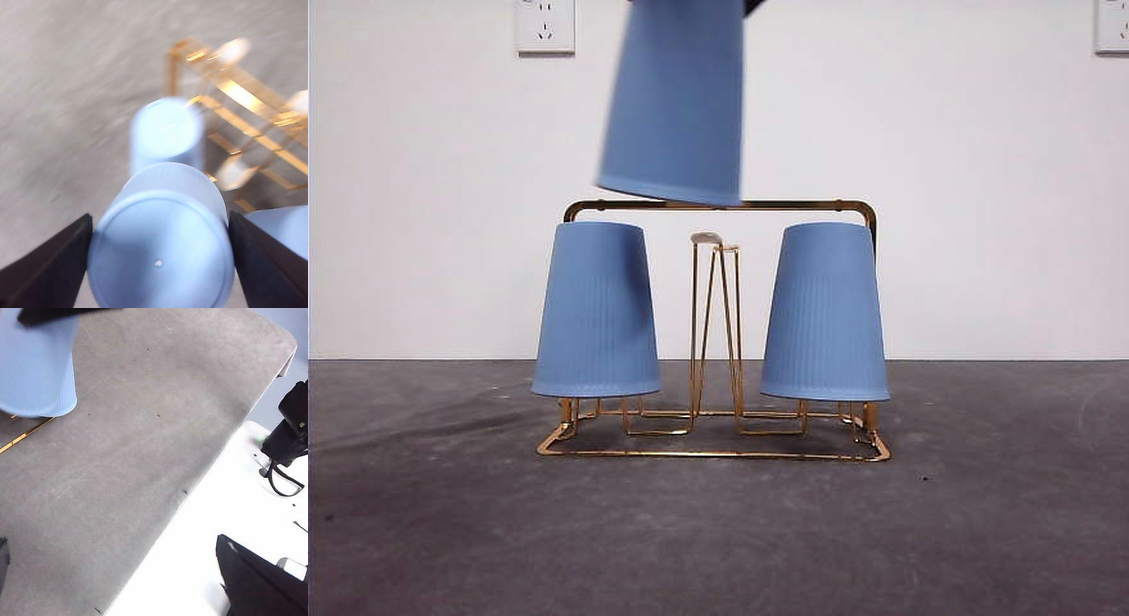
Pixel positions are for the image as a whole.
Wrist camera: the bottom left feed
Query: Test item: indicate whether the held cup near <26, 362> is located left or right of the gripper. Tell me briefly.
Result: Pretty sure it's left.
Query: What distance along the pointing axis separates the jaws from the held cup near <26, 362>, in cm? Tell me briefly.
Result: It's 25.8 cm.
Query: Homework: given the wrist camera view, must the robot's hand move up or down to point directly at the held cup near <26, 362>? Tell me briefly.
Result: It has to go up to point at the held cup near <26, 362>.
